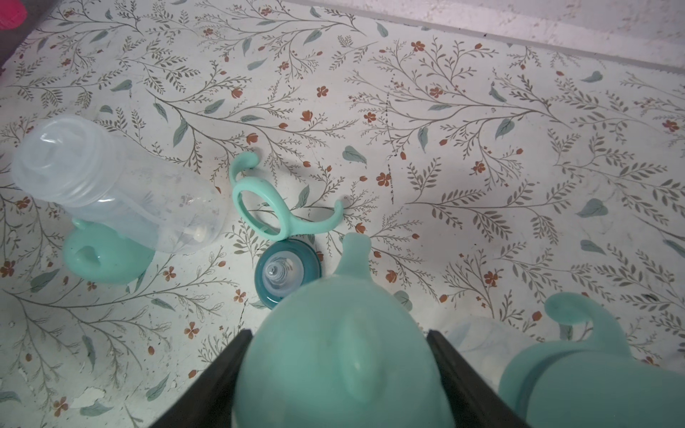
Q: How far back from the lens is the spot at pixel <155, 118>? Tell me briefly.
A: Depth: 33 centimeters.
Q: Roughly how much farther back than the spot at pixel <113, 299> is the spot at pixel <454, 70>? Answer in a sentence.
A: The spot at pixel <454, 70> sits 6 centimeters further back.
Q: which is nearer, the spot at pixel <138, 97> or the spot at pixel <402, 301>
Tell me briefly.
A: The spot at pixel <402, 301>, I think.
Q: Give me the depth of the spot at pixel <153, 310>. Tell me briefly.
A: Approximately 25 centimeters.
